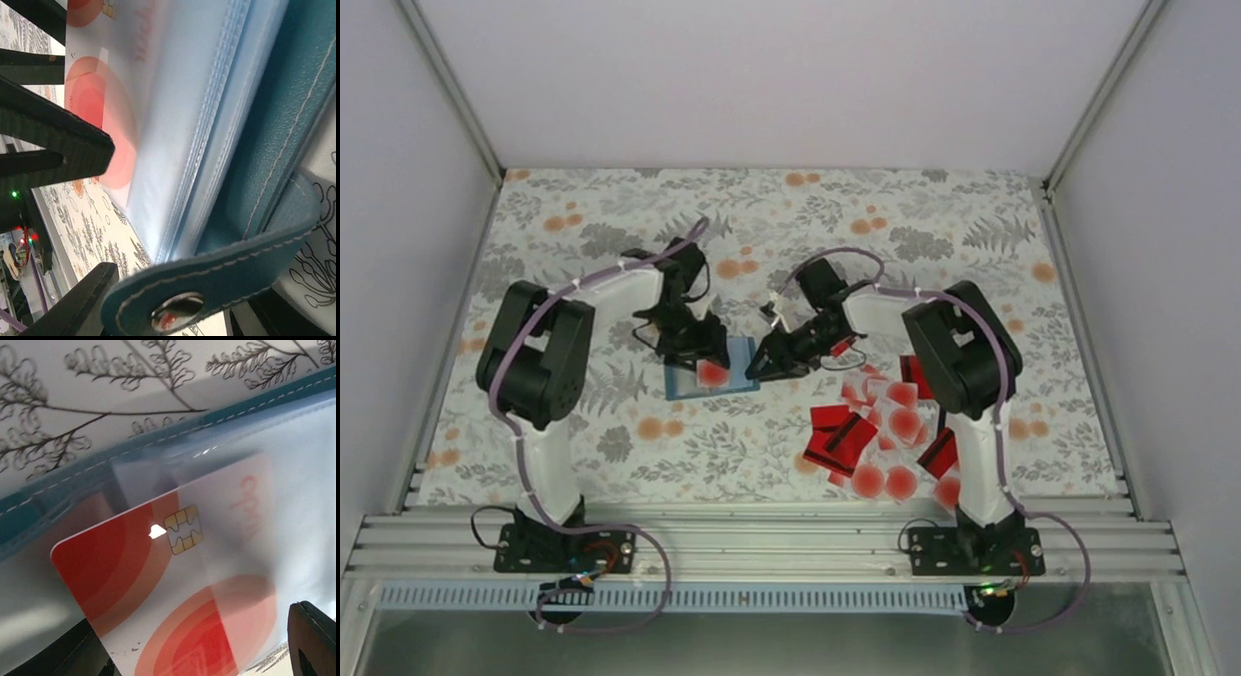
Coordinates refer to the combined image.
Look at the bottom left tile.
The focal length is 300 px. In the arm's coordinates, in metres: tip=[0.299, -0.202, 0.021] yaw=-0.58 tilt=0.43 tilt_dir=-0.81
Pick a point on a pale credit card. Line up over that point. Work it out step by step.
Pale credit card: pixel (143, 585)
Going straight down, the gripper lands at: (209, 616)
Error right in the picture ≈ -0.020 m
Error up in the picture ≈ 0.027 m
Picture right, in the arm's axes = (cos(yaw), sin(yaw)) = (cos(-0.58), sin(-0.58)) = (0.836, -0.548)
Picture up, in the arm's axes = (-sin(yaw), cos(yaw)) = (0.548, 0.836)
Move = error right · picture right + error up · picture up = -0.020 · (0.836, -0.548) + 0.027 · (0.548, 0.836) = (-0.002, 0.034) m
Target = tip + move = (0.299, -0.202) + (-0.002, 0.034) = (0.297, -0.168) m
Length of the move = √((-0.002)² + 0.034²) = 0.034 m
Already lined up (within 0.02 m)? 0.034 ≥ 0.02, so no
